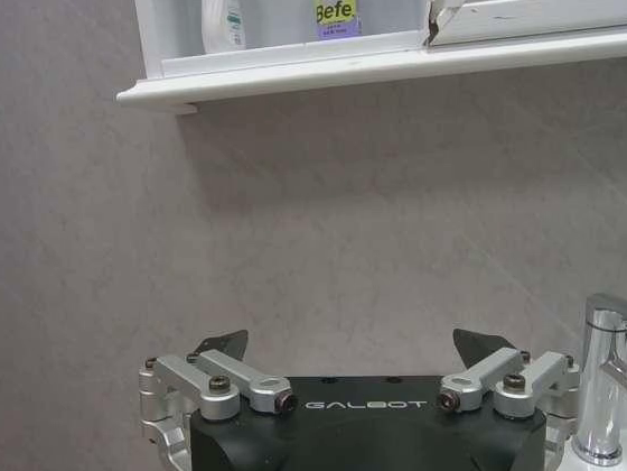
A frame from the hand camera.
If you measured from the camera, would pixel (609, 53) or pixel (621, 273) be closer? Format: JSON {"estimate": "pixel (609, 53)"}
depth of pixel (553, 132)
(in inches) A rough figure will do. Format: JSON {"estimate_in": 19}
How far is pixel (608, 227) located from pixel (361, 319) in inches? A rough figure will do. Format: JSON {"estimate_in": 12}
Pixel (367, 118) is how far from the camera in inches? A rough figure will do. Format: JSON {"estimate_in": 20}
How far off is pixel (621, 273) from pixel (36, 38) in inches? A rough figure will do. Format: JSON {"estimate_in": 30}
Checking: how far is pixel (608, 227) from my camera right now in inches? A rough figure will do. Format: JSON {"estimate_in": 20}
